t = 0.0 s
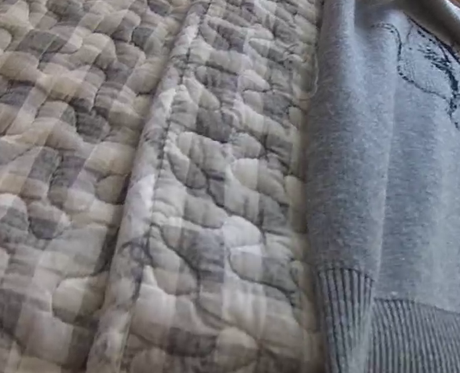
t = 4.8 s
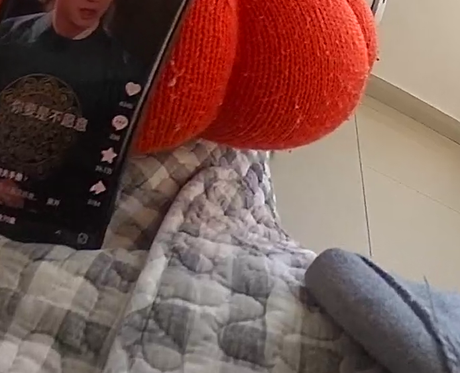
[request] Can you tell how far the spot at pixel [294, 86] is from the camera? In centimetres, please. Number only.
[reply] 25.4
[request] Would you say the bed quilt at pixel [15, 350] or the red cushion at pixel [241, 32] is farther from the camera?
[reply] red cushion
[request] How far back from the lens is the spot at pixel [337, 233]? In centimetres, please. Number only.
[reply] 105.3
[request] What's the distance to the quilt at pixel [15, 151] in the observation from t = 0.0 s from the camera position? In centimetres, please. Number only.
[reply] 16.5
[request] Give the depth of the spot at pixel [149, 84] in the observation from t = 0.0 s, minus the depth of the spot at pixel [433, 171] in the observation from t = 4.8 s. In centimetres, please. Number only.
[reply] -139.9
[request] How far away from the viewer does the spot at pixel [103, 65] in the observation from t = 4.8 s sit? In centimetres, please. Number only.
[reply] 19.2
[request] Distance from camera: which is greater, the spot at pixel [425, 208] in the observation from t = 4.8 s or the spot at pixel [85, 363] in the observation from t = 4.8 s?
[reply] spot at pixel [425, 208] in the observation from t = 4.8 s
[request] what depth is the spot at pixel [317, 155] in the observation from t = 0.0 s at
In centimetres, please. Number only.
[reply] 21.5
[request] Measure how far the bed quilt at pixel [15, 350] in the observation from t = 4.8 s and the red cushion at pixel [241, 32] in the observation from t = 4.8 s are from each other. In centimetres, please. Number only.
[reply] 17.6
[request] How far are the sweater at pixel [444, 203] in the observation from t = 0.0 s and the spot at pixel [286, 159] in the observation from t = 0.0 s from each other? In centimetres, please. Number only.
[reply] 10.2
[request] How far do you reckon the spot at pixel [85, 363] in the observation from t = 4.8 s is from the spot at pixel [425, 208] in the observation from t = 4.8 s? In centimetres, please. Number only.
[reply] 133.0
